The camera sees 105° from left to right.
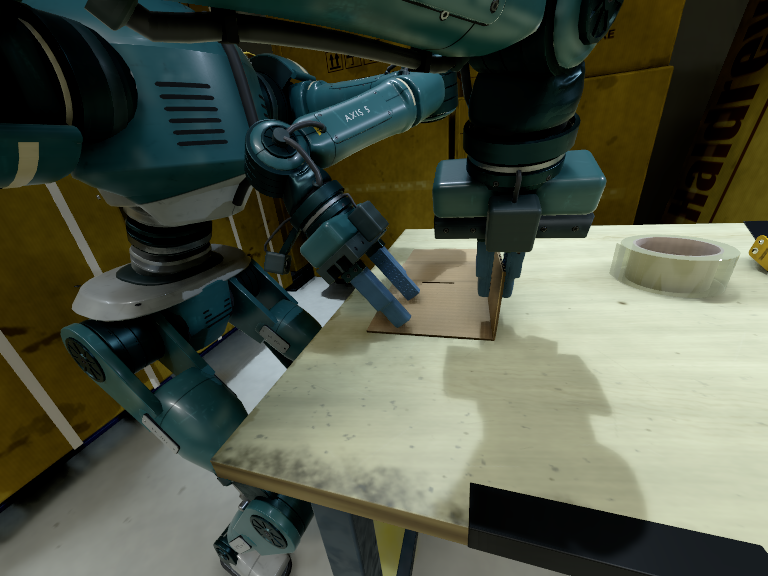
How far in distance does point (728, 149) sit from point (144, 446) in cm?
252.2

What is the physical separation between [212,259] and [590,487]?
2.128 ft

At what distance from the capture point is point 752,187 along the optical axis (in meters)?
1.028

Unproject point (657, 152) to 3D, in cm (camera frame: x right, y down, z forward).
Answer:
(191.7, -95.0, 207.7)

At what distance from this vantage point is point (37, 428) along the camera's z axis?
2.926 feet

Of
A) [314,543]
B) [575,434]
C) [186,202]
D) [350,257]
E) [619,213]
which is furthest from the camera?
[619,213]

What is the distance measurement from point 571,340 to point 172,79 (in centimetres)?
50.3

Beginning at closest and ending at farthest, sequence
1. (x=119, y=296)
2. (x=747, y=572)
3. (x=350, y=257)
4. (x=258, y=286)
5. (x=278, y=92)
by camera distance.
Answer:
(x=747, y=572) → (x=350, y=257) → (x=119, y=296) → (x=278, y=92) → (x=258, y=286)

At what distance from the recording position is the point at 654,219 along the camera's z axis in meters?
2.245

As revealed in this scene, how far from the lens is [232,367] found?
5.033ft

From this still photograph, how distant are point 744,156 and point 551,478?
161.8 cm

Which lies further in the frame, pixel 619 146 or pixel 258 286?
pixel 619 146

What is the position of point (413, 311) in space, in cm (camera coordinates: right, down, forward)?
(3.6, 2.8, 35.7)

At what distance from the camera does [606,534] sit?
0.145m

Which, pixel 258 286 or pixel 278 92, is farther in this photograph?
pixel 258 286

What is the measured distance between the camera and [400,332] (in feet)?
1.045

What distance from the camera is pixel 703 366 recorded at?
0.787 feet

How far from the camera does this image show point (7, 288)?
82.3cm

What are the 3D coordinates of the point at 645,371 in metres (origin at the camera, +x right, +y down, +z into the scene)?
(0.212, 0.068, 0.240)

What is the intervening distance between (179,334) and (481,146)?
0.569 metres

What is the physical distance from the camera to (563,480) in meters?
0.170

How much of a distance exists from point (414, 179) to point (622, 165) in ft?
3.131

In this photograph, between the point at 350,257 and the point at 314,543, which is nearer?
the point at 350,257
